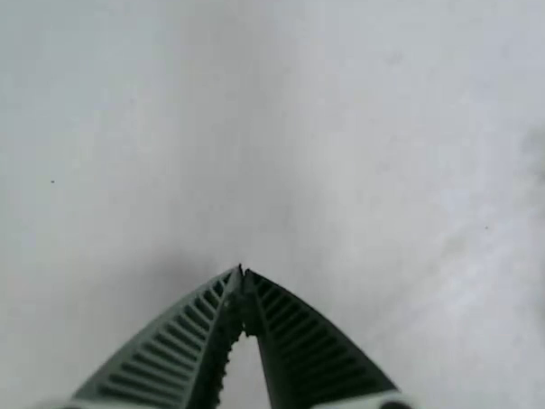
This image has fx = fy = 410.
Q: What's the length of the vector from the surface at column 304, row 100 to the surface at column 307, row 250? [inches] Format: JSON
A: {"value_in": 2.6}
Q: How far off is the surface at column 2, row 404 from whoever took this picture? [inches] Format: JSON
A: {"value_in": 6.4}
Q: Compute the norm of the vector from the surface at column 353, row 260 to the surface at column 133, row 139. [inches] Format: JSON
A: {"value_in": 4.3}
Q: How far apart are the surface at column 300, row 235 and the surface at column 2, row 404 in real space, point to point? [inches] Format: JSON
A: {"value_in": 5.5}
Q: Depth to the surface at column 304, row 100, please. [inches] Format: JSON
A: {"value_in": 7.0}
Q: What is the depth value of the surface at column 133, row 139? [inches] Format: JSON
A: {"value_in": 7.3}
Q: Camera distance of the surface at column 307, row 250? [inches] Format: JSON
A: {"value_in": 6.3}
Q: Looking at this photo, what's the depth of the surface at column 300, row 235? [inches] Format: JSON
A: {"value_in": 6.4}
